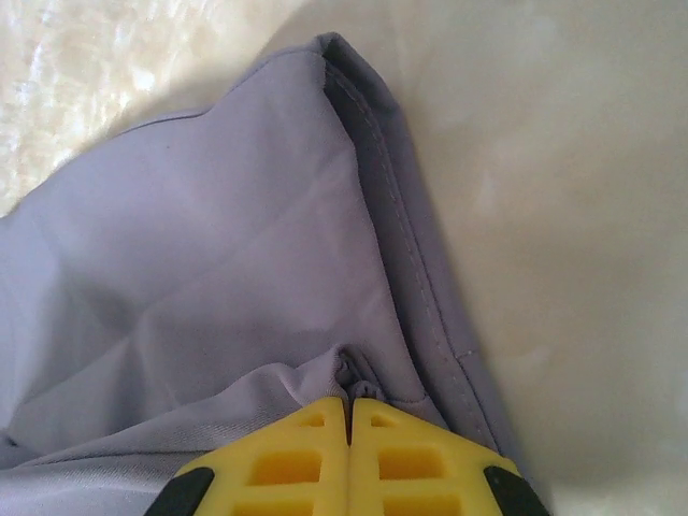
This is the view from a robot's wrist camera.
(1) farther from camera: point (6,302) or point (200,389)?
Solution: point (6,302)
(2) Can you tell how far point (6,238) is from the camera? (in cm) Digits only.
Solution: 22.6
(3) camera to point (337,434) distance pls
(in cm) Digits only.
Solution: 7.4
